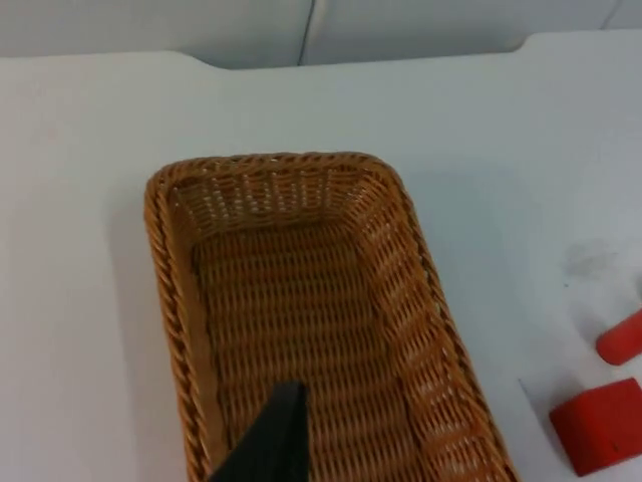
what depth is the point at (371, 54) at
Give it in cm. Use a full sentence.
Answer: From where the picture was taken, the point at (371, 54) is about 67.9 cm away.
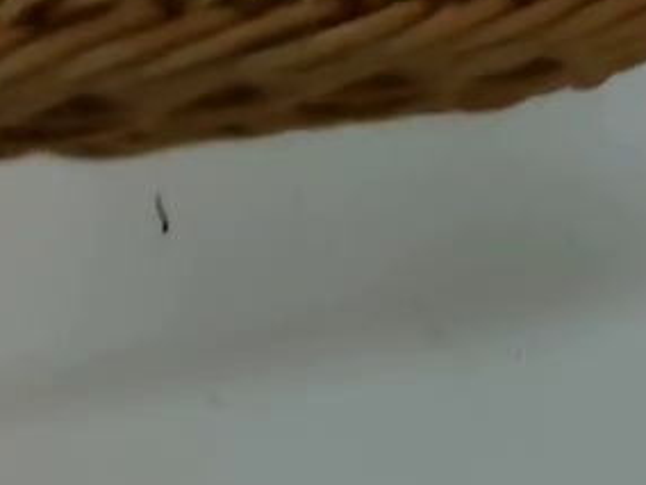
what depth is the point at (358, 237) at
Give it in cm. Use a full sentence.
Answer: From where the picture was taken, the point at (358, 237) is about 47.1 cm away.
